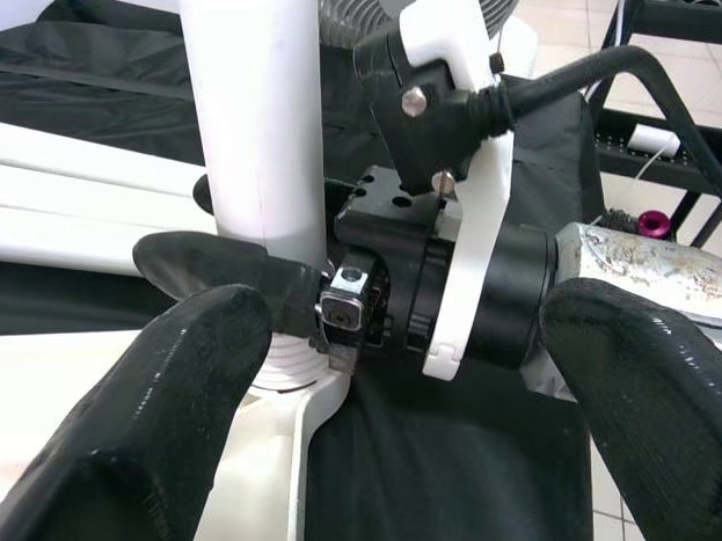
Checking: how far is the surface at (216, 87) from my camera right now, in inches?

5.2 in

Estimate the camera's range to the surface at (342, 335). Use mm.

148 mm

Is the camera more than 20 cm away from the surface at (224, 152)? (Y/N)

N

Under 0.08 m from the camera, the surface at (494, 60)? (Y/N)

N

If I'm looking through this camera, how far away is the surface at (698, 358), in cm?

6.4 cm

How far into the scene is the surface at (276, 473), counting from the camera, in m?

0.185 m

